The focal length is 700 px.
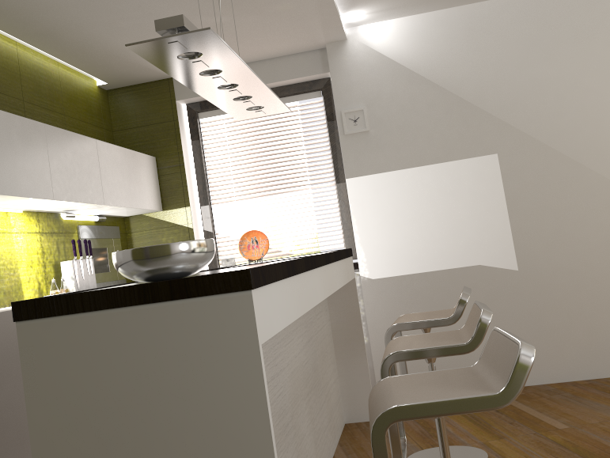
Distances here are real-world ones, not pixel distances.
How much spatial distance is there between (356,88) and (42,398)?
12.5 ft

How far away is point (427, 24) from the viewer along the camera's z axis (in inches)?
201

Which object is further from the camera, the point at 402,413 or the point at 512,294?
the point at 512,294

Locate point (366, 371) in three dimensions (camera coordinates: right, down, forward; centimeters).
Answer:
(40, 93, 462)

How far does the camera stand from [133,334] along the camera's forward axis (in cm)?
181

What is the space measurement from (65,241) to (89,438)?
9.72 feet

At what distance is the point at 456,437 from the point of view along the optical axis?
3.99m

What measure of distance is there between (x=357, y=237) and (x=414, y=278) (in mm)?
508

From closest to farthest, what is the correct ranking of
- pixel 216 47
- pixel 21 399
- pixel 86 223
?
pixel 216 47
pixel 21 399
pixel 86 223

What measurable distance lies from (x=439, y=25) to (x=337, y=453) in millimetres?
3065

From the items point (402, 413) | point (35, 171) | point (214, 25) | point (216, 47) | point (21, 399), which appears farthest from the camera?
point (214, 25)

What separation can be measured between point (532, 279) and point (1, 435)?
3.58m

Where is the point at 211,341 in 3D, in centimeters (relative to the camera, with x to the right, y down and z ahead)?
(-24, 28, 177)

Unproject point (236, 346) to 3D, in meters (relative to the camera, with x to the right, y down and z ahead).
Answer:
(-0.17, 0.29, 1.76)

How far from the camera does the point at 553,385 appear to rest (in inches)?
193

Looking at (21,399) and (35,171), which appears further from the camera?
(35,171)

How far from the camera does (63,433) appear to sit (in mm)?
1833

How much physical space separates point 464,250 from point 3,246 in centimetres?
307

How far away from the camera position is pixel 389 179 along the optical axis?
16.9 ft

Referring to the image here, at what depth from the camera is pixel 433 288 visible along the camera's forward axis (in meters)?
5.09

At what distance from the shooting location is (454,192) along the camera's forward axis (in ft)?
16.7

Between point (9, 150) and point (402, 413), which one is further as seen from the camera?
point (9, 150)

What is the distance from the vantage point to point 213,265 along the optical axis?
5616 millimetres
